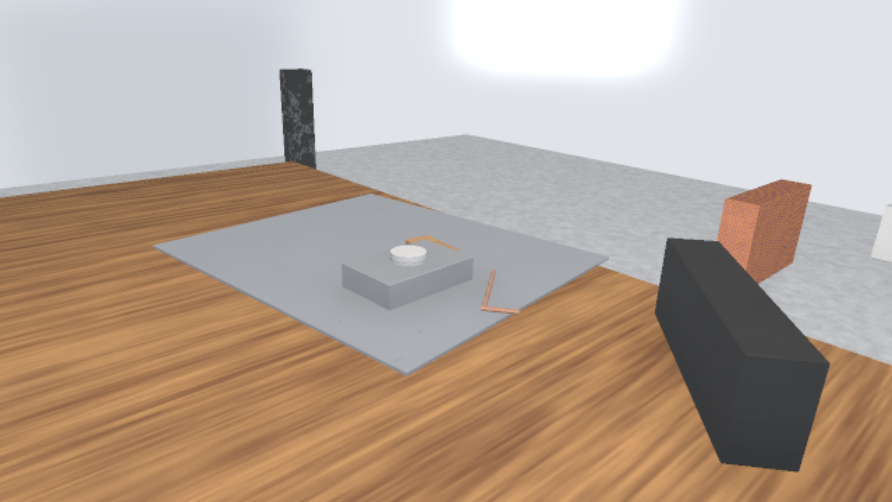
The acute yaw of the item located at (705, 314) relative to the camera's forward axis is 7°.
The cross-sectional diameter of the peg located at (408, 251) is 3 cm.
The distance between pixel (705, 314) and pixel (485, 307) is 16 cm.
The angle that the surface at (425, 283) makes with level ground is 90°.
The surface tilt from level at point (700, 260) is 0°.
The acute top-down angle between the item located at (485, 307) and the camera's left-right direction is 80°.
